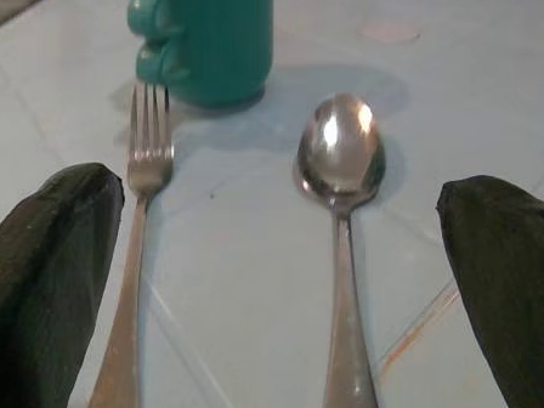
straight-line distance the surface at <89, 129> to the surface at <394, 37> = 9.2 inches.
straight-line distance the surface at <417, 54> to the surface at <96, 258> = 12.2 inches.
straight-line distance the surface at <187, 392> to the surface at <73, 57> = 12.2 inches.
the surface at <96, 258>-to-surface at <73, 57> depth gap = 11.3 inches.
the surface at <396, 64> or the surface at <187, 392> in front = The surface at <187, 392>.
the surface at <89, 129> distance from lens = 11.0 inches.
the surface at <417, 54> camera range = 13.5 inches.
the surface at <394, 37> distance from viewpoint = 14.6 inches.
